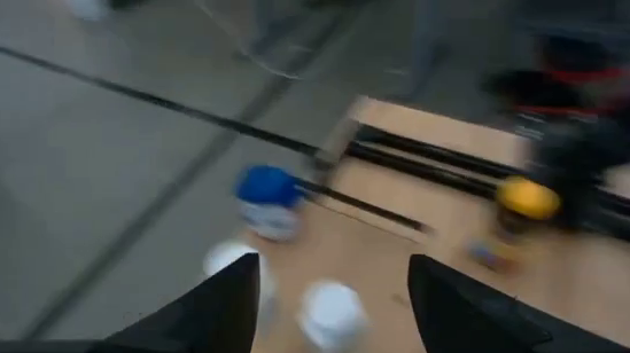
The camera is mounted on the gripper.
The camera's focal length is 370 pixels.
Query: how far is the yellow cap near 527,198 off the gripper centerline, left or right? (in centimeters)
Result: 26.4 centimetres right
Query: Do I correct left or right to get aligned with the blue-capped bottle near 266,193?
Result: left
